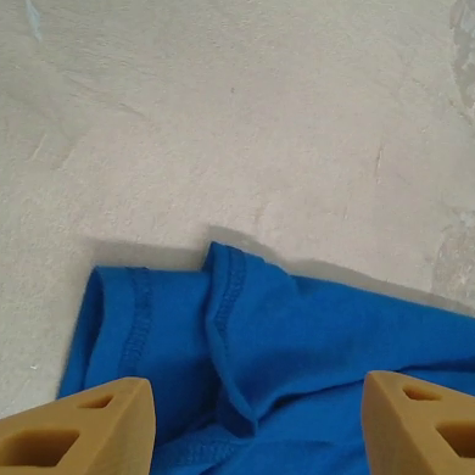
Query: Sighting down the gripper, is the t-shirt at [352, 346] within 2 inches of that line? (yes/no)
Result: No
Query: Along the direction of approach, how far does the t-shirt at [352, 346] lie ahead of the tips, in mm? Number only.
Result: 110
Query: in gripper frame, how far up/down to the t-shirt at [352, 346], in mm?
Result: down by 83
